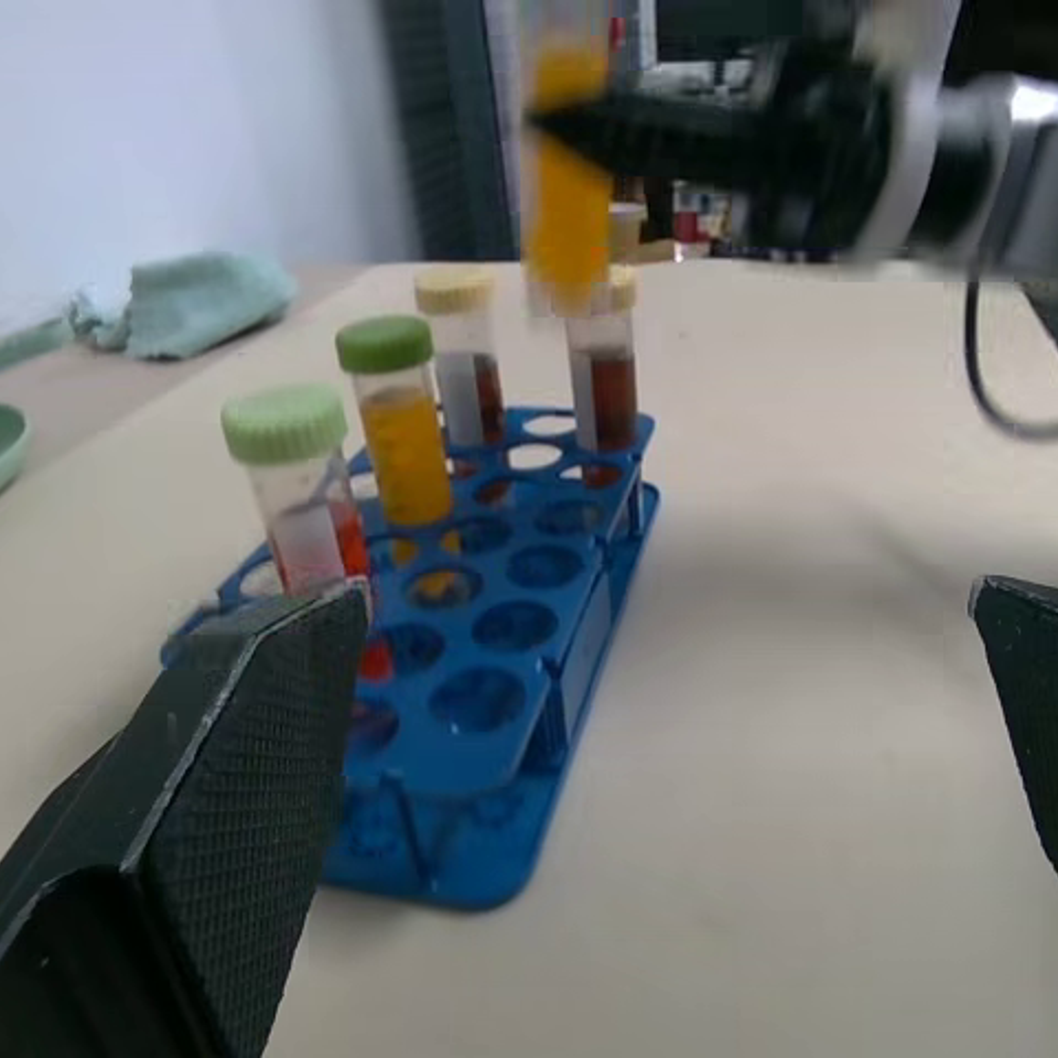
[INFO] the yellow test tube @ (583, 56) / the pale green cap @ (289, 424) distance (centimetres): 14
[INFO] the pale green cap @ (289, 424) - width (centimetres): 3
